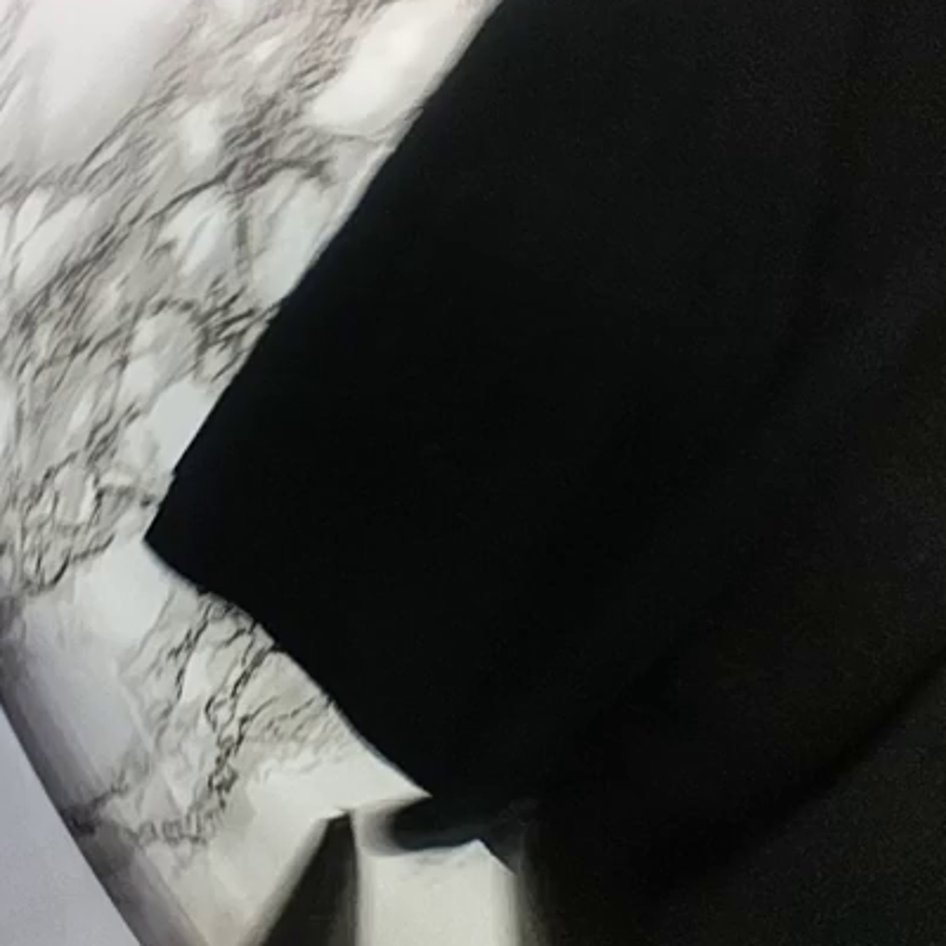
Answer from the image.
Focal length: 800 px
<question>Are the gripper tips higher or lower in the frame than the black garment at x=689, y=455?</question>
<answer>The gripper tips are lower in the frame.</answer>
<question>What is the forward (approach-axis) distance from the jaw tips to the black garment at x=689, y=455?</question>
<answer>1.9 in in the pointing direction.</answer>
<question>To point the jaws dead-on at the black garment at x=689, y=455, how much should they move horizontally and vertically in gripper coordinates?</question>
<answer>The gripper should go 1.6 in right and 1.3 in up.</answer>
